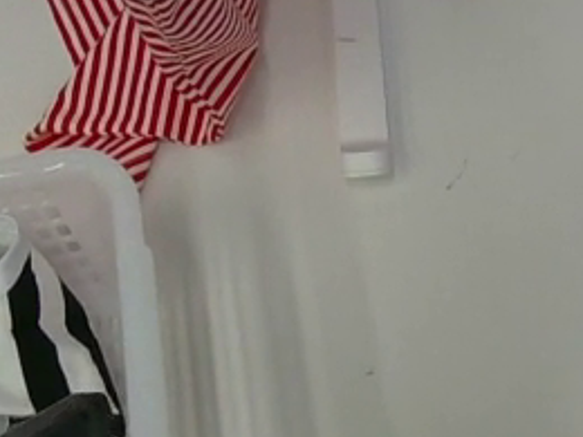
From the camera's point of view, is point column 10, row 379 more than 0.32 m away? (Y/N)
Answer: Y
I'd like the distance from the camera to point column 227, row 258. In meters, please. Answer in a sentence.
Answer: Point column 227, row 258 appears at a camera distance of 0.517 m.
Between point column 191, row 16 and point column 43, row 140, which is nearer the lens? Answer in a sentence.
Answer: Comparing point column 43, row 140 with point column 191, row 16, the nearer to the camera is point column 191, row 16.
1 m — is point column 243, row 332 closer than that to the camera? (Y/N)
Answer: Y
camera to point column 176, row 137 distance pls
In meters, please. Answer in a sentence.
Answer: Point column 176, row 137 sits 0.552 m from the camera.
Camera-to-point column 442, row 117 range? In meters, please. Answer in a sentence.
Answer: The distance from the camera to point column 442, row 117 is 0.536 m.
